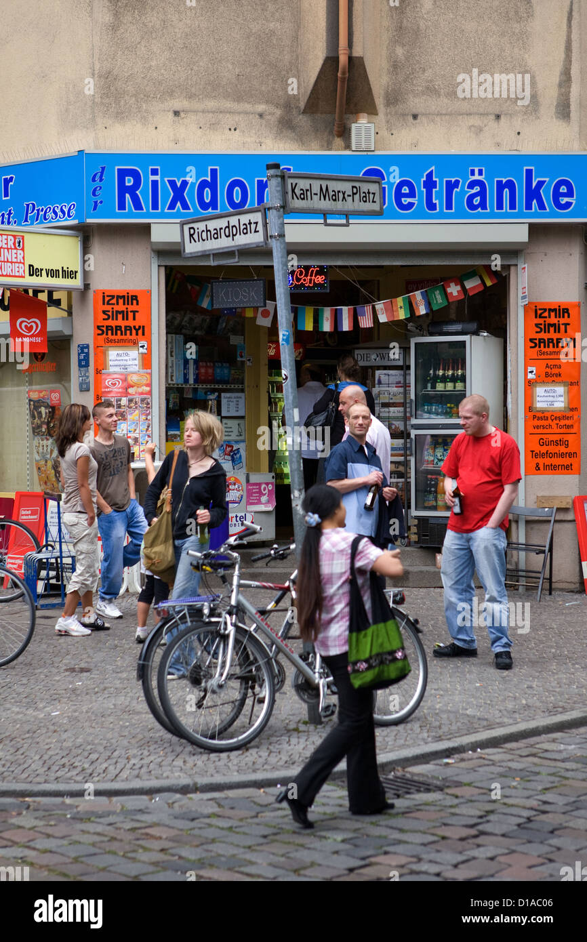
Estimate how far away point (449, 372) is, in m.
12.555
